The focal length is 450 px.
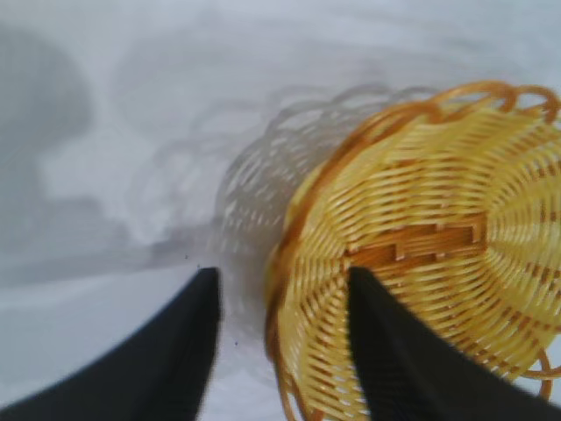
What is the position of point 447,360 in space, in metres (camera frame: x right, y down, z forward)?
(0.028, 0.028, 0.078)

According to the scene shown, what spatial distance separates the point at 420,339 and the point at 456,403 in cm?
2.1

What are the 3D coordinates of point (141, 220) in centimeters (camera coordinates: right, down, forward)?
(-4.9, 0.7, 15.5)

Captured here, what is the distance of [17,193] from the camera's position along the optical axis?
0.137 m

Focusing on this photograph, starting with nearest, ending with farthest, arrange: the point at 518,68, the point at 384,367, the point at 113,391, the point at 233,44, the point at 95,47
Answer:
the point at 113,391 < the point at 384,367 < the point at 95,47 < the point at 233,44 < the point at 518,68

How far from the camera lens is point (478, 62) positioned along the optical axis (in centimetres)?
23.2

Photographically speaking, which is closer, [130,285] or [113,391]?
[113,391]

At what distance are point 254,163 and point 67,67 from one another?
0.230 ft

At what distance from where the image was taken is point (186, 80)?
0.159 metres

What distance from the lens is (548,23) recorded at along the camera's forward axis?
0.258 meters

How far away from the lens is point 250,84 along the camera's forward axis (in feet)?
0.560

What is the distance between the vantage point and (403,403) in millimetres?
77

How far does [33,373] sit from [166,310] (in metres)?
0.078

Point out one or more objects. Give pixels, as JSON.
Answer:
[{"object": "basket", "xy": [421, 254]}]

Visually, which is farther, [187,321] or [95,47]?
[95,47]

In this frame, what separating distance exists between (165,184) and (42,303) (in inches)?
2.08

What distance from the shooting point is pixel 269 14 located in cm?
17.2

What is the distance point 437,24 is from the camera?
8.51 inches
